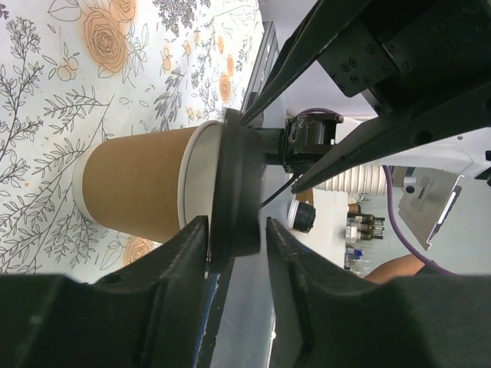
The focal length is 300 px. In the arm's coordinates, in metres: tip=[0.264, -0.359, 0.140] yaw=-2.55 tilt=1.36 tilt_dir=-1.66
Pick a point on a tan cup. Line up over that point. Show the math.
Tan cup: pixel (143, 184)
Spot straight below the gripper: (160, 219)
Offset right in the image ≈ 0.001 m
Offset up in the image ≈ 0.019 m
Image right, in the arm's axes = (cos(yaw), sin(yaw)) = (cos(-2.55), sin(-2.55)) = (-0.830, -0.558)
Image up, in the arm's axes = (-sin(yaw), cos(yaw)) = (0.558, -0.830)
Move = offset right · image right + offset up · image up = 0.001 · (-0.830, -0.558) + 0.019 · (0.558, -0.830) = (0.010, -0.016) m
Goal = tip + move = (0.264, -0.359) + (0.010, -0.016) = (0.274, -0.375) m
Length of the move = √(0.010² + (-0.016)²) = 0.019 m
Lined up before moving (within 0.02 m)? 0.019 < 0.02, so yes
